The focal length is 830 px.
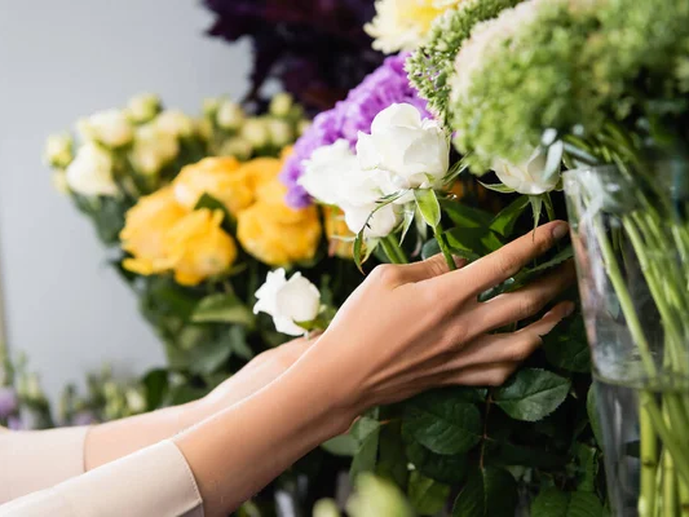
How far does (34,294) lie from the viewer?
1258 millimetres

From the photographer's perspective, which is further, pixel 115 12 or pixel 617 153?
pixel 115 12

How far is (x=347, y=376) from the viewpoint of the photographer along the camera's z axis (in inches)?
18.3

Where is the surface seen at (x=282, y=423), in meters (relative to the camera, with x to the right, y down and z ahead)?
(-0.03, 0.09, 0.47)

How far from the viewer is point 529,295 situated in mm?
465

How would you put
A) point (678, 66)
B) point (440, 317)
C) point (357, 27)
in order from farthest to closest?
point (357, 27)
point (440, 317)
point (678, 66)

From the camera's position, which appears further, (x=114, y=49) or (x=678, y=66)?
(x=114, y=49)

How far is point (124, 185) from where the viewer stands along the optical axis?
99 cm

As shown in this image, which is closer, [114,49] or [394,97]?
[394,97]

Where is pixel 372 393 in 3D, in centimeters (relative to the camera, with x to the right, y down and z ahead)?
(2, 8, 48)

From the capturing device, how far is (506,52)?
1.01 feet

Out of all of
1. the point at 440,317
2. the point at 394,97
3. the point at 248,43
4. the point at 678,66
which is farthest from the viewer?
the point at 248,43

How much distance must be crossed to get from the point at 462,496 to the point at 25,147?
97 cm

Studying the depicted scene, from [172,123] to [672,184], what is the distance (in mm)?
732

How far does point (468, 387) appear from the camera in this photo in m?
0.52

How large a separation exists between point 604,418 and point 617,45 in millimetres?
174

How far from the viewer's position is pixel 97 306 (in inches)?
48.2

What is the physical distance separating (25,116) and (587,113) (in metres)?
1.10

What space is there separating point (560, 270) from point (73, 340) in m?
0.94

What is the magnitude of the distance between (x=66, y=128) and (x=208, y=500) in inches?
34.3

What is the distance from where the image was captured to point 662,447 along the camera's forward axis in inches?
13.6

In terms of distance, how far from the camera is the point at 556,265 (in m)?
0.48

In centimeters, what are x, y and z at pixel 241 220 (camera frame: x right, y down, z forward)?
(-10, -4, 76)
